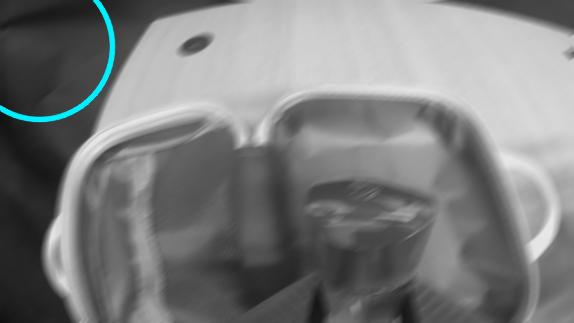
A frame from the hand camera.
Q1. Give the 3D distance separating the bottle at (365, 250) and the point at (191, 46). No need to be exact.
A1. around 51 cm

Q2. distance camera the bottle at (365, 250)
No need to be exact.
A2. around 8 cm

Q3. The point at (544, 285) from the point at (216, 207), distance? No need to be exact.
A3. around 37 cm

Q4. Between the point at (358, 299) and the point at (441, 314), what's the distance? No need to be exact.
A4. around 4 cm

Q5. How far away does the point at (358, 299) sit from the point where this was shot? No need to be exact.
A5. around 10 cm

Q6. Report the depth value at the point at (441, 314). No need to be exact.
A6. around 9 cm

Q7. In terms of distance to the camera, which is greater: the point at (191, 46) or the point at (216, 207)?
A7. the point at (191, 46)

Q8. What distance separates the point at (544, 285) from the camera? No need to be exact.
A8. around 17 cm

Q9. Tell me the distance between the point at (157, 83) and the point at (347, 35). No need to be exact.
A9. around 34 cm

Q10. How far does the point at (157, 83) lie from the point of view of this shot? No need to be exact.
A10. around 43 cm

